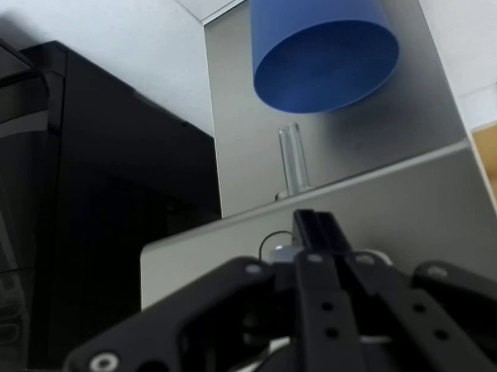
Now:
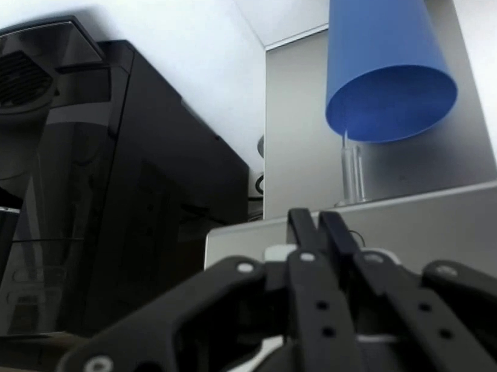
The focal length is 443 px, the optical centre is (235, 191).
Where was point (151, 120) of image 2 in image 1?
[100, 122]
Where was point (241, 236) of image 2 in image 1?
[176, 249]
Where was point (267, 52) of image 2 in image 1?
[205, 26]
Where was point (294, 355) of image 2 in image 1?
on the gripper
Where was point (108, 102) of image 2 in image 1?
[44, 111]
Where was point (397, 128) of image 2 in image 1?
[345, 91]
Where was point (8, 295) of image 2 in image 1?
out of view
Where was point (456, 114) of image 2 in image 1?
[410, 64]
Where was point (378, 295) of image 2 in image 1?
on the gripper
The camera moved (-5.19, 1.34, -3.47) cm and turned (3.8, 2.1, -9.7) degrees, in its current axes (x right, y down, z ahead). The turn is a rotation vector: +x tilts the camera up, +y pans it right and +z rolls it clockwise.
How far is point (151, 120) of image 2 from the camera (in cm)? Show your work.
Match in image 1: (100, 122)
Lens distortion: small
Without the rotation = (100, 122) rotated by (-3.8, -2.1, 9.7) degrees = (95, 128)
Disparity in x = 95 − 151 = -56 px
Pixels from centre = 95 − 235 = -140 px
Depth = (focal length × move right − pixels from centre × move ahead) ÷ disparity = (443 × (-5.19) − (-140) × (-3.47)) ÷ (-56) = (-2299.17 − 485.8) ÷ (-56) = -2784.97 ÷ (-56) = 49.7 cm
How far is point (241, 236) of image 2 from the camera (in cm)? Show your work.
Match in image 1: (176, 249)
Lens distortion: small
Without the rotation = (176, 249) rotated by (-3.8, -2.1, 9.7) degrees = (147, 267)
Disparity in x = 147 − 241 = -94 px
Pixels from centre = 147 − 235 = -88 px
Depth = (focal length × move right − pixels from centre × move ahead) ÷ disparity = (443 × (-5.19) − (-88) × (-3.47)) ÷ (-94) = (-2299.17 − 305.36) ÷ (-94) = -2604.53 ÷ (-94) = 27.7 cm
